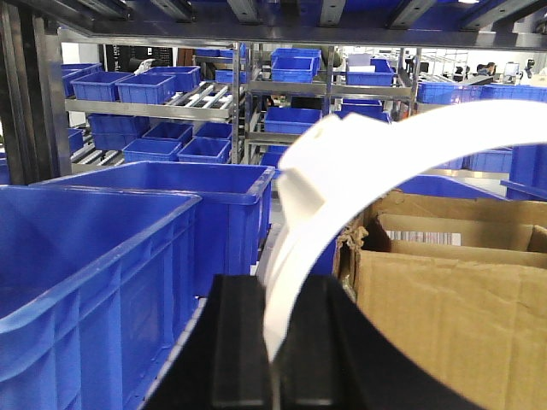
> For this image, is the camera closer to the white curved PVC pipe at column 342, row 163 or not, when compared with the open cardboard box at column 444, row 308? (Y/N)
Y
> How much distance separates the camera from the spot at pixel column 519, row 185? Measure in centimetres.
About 89.5 cm from the camera.
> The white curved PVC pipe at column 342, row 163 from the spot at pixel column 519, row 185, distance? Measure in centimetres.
Around 95.0 cm.
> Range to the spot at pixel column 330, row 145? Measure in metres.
Looks like 0.097 m.
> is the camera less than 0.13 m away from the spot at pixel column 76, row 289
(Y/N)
N
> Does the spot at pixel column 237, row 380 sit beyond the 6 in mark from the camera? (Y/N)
N
